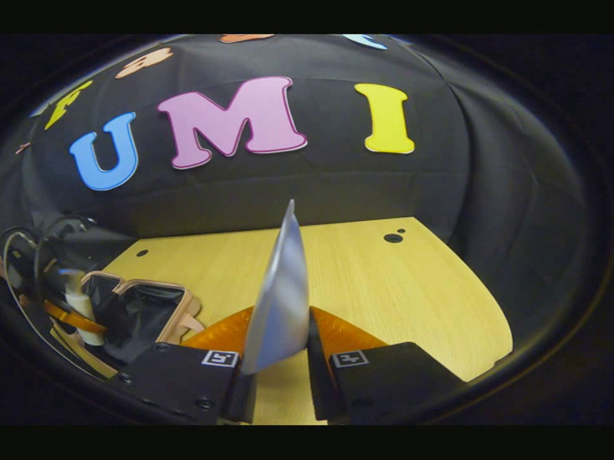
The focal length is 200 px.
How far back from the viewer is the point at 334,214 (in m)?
0.626

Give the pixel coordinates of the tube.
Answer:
(281, 300)

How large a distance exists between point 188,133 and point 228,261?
447 mm

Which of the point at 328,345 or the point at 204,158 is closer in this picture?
the point at 328,345

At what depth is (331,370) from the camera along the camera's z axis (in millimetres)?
61

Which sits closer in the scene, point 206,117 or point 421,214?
point 206,117

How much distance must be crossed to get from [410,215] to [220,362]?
746mm

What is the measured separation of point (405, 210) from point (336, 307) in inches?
19.78

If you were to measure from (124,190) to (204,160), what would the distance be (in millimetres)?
359

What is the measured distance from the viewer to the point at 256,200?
569mm

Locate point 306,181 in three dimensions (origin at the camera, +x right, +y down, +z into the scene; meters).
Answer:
(0.001, -0.161, 0.548)

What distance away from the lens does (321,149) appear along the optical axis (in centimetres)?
49.3

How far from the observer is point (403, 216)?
650mm

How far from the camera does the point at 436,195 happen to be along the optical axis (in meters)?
0.599

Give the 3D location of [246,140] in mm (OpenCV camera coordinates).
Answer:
(-152, -282, 452)

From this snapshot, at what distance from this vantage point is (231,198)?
1.818 ft

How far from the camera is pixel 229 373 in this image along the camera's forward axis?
4.9 centimetres
